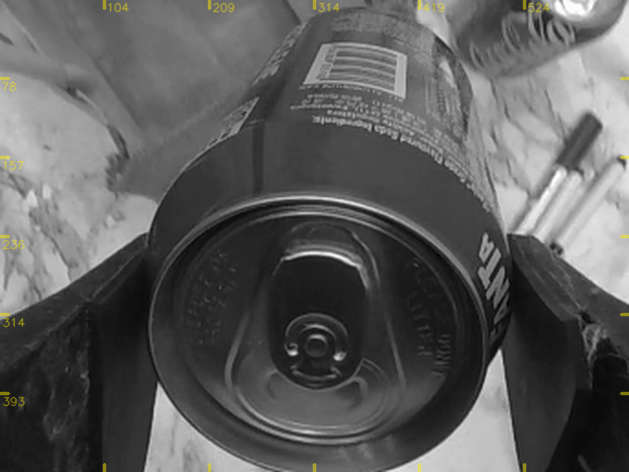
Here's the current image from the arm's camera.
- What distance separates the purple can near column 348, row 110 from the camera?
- The purple can near column 348, row 110 has a depth from the camera of 11.8 centimetres.
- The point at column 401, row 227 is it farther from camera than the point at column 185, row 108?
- no
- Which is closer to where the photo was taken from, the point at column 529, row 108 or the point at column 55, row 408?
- The nearer to the camera, of the point at column 529, row 108 and the point at column 55, row 408, is the point at column 55, row 408.
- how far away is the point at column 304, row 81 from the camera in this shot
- The camera depth at the point at column 304, row 81 is 13.3 centimetres.
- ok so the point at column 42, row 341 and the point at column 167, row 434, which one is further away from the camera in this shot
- Measured from the camera, the farther of the point at column 42, row 341 and the point at column 167, row 434 is the point at column 167, row 434.
